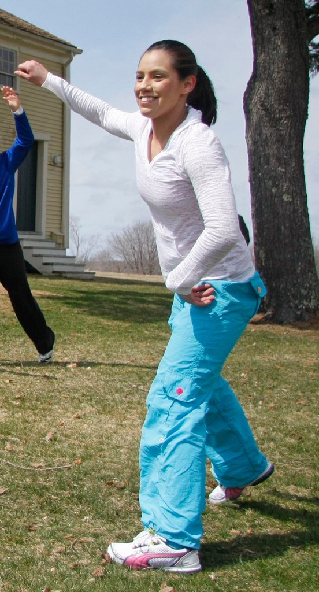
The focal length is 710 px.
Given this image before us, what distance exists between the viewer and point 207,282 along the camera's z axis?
10.0 ft

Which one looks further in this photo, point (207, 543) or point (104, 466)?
point (104, 466)

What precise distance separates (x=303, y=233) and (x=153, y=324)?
10.3ft

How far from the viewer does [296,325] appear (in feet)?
39.8

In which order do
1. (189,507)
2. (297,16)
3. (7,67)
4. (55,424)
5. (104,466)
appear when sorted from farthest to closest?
1. (7,67)
2. (297,16)
3. (55,424)
4. (104,466)
5. (189,507)

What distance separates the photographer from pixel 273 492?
13.4 ft

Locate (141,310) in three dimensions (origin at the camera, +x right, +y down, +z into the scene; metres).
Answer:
(-0.33, 0.27, 12.99)

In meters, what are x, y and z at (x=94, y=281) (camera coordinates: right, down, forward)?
(-1.80, -0.41, 19.58)

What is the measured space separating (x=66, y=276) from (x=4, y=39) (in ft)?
24.7

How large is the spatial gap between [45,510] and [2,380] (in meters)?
3.05

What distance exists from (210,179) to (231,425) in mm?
1306

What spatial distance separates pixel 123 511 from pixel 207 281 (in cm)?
139

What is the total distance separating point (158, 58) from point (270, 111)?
386 inches

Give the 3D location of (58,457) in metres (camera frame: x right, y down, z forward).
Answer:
(-0.64, 1.02, 4.47)

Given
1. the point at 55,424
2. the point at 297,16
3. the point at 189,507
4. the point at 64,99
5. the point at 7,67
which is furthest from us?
the point at 7,67

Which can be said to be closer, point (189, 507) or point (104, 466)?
point (189, 507)

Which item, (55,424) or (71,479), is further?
(55,424)

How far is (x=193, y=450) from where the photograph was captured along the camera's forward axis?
298 centimetres

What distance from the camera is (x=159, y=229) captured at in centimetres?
307

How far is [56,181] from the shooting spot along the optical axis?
22359 millimetres

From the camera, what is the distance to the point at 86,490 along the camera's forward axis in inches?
155

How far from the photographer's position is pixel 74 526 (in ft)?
11.2

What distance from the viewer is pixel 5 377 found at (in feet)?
21.9
